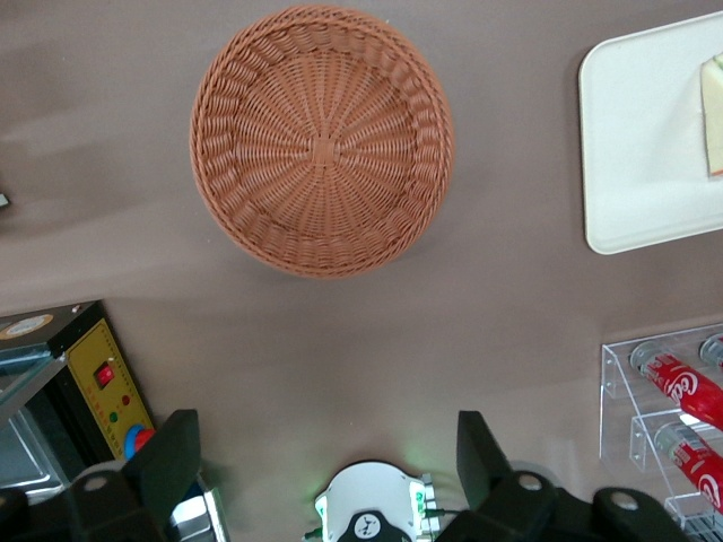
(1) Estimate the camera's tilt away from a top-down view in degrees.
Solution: 21°
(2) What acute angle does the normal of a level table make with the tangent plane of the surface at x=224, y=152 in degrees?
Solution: 35°
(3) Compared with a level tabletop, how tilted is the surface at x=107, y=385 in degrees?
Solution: 88°
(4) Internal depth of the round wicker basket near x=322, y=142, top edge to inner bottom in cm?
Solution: 5 cm
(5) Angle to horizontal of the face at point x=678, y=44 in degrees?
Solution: 0°
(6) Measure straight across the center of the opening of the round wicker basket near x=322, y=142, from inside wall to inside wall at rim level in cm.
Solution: 27 cm
